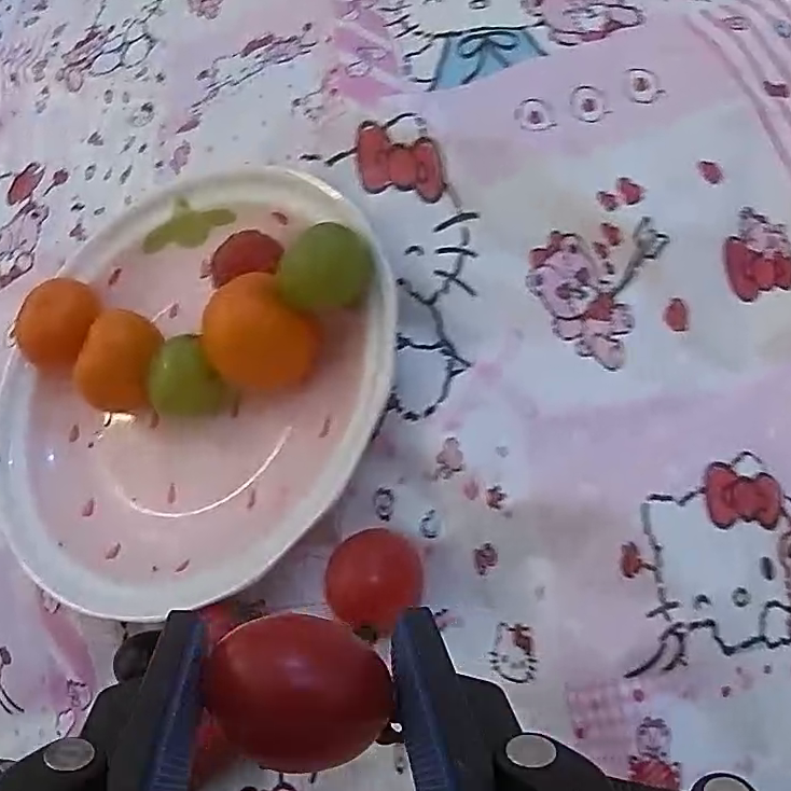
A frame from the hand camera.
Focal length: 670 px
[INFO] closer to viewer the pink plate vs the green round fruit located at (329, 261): The green round fruit.
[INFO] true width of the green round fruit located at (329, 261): 33 mm.
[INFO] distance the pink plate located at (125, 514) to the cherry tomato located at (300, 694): 187 mm.
